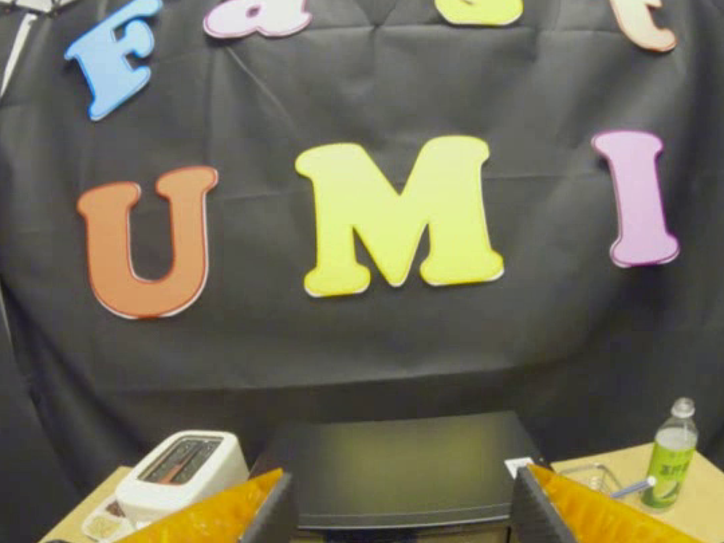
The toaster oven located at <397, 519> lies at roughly 32cm from the camera.
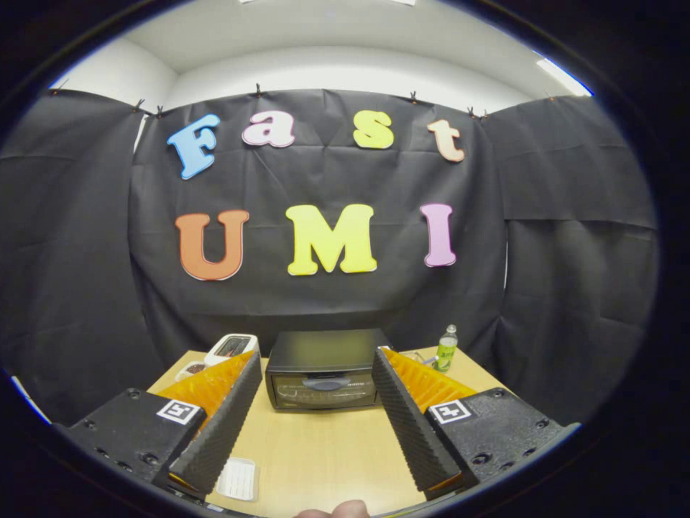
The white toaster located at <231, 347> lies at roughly 57cm from the camera.
